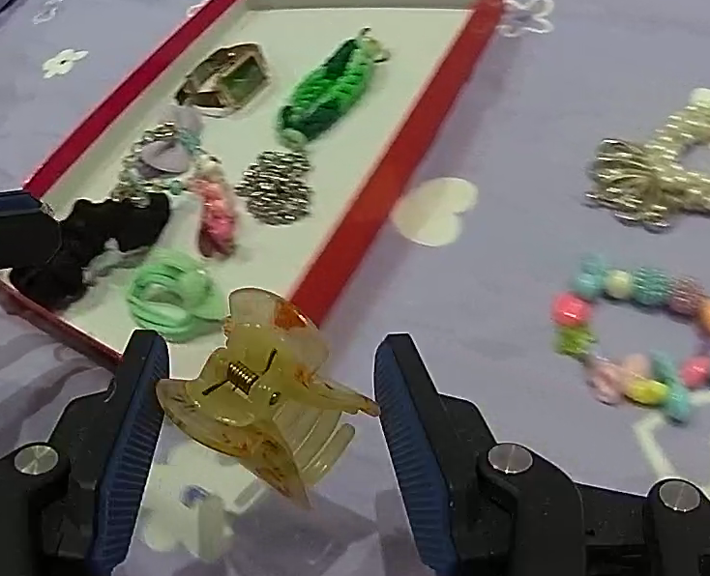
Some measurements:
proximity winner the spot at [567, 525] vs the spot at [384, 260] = spot at [567, 525]
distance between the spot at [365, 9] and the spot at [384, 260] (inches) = 8.6
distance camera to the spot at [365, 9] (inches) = 14.5
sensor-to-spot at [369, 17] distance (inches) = 14.2
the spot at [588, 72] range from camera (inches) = 10.7
